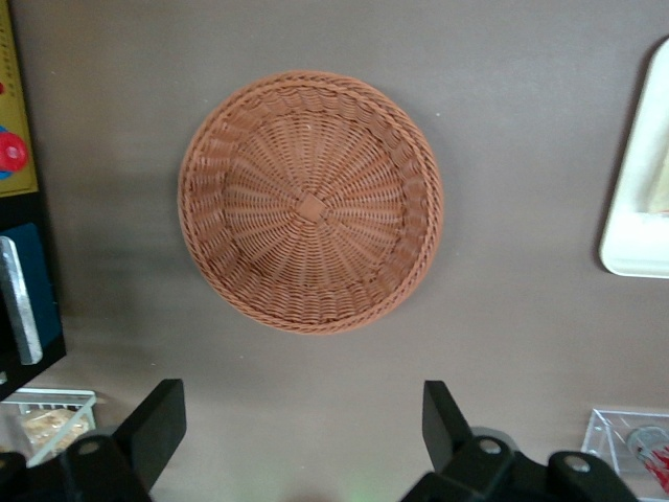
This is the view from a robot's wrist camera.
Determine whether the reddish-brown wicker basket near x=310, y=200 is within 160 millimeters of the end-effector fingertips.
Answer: No
